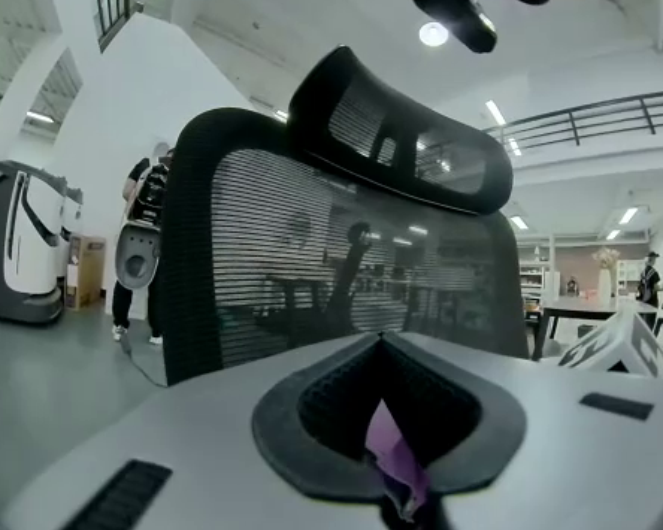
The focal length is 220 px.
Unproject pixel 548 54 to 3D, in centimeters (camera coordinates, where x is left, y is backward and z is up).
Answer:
(-342.0, -154.7, 340.6)

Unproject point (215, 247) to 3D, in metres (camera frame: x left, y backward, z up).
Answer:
(0.091, -0.173, 0.012)

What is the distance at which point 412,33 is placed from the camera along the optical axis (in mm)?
2640

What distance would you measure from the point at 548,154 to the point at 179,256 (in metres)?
3.92

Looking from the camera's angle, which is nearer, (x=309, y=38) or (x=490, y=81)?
(x=490, y=81)

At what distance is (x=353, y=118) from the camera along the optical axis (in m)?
0.21

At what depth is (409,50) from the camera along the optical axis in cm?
300.2

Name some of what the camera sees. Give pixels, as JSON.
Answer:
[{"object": "small purple scrap", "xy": [394, 451]}]

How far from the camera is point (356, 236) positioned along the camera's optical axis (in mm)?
235

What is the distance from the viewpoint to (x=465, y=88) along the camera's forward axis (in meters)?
3.08

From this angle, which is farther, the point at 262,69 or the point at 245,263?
the point at 262,69

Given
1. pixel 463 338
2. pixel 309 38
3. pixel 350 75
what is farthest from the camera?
pixel 309 38

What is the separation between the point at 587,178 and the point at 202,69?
17.591 ft

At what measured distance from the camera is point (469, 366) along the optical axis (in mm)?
70

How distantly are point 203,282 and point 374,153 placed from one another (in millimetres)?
211

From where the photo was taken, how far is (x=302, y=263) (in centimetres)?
20.9

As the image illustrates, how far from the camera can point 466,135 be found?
0.27 m

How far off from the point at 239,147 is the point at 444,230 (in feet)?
0.88
